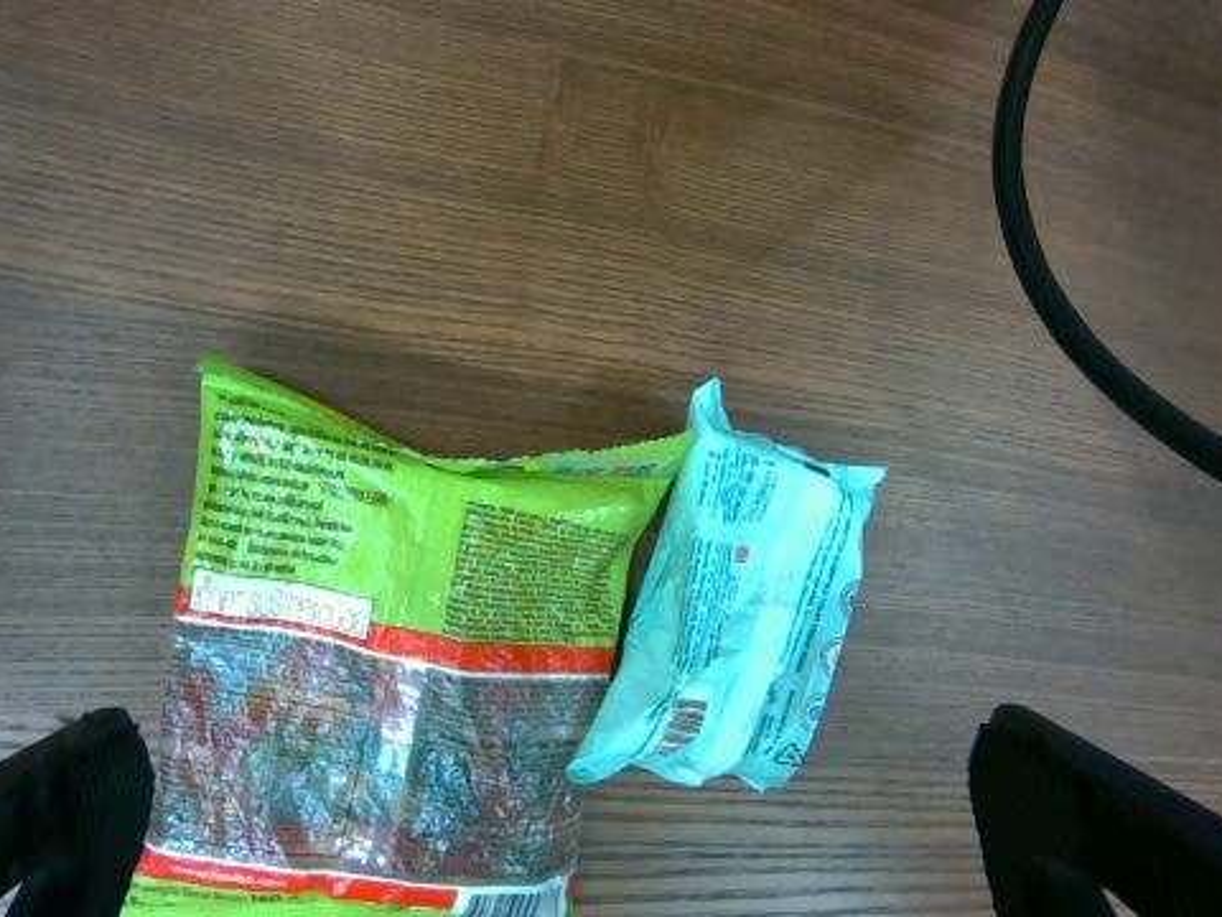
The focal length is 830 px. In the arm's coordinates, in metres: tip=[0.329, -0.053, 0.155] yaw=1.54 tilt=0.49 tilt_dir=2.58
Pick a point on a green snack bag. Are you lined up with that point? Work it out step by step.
Green snack bag: pixel (400, 584)
Going straight down, the gripper lands at: (428, 564)
Gap right in the picture ≈ -0.008 m
Gap up in the picture ≈ -0.005 m
Picture right, in the arm's axes = (cos(yaw), sin(yaw)) = (cos(1.54), sin(1.54)) = (0.031, 1.000)
Picture up, in the arm's axes = (-sin(yaw), cos(yaw)) = (-1.000, 0.031)
Move = gap right × picture right + gap up × picture up = -0.008 × (0.031, 1.000) + (-0.005) × (-1.000, 0.031) = (0.005, -0.008) m
Goal = tip + move = (0.329, -0.053) + (0.005, -0.008) = (0.334, -0.061) m
Distance to move = √(0.005² + (-0.008)²) = 0.009 m
Lined up (within 0.02 m)? 0.009 < 0.02, so yes
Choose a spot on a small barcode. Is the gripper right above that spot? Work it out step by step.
Small barcode: pixel (691, 711)
Going straight down, the gripper lands at: (428, 564)
Gap right in the picture ≈ 0.077 m
Gap up in the picture ≈ -0.046 m
Picture right, in the arm's axes = (cos(yaw), sin(yaw)) = (cos(1.54), sin(1.54)) = (0.031, 1.000)
Picture up, in the arm's axes = (-sin(yaw), cos(yaw)) = (-1.000, 0.031)
Move = gap right × picture right + gap up × picture up = 0.077 × (0.031, 1.000) + (-0.046) × (-1.000, 0.031) = (0.048, 0.076) m
Goal = tip + move = (0.329, -0.053) + (0.048, 0.076) = (0.377, 0.023) m
Distance to move = √(0.048² + 0.076²) = 0.090 m
Lined up (within 0.02 m)? 0.090 ≥ 0.02, so no
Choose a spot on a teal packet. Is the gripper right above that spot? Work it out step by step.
Teal packet: pixel (742, 620)
Going straight down, the gripper lands at: (428, 564)
Gap right in the picture ≈ 0.094 m
Gap up in the picture ≈ -0.019 m
Picture right, in the arm's axes = (cos(yaw), sin(yaw)) = (cos(1.54), sin(1.54)) = (0.031, 1.000)
Picture up, in the arm's axes = (-sin(yaw), cos(yaw)) = (-1.000, 0.031)
Move = gap right × picture right + gap up × picture up = 0.094 × (0.031, 1.000) + (-0.019) × (-1.000, 0.031) = (0.022, 0.093) m
Goal = tip + move = (0.329, -0.053) + (0.022, 0.093) = (0.351, 0.040) m
Distance to move = √(0.022² + 0.093²) = 0.096 m
Lined up (within 0.02 m)? 0.096 ≥ 0.02, so no
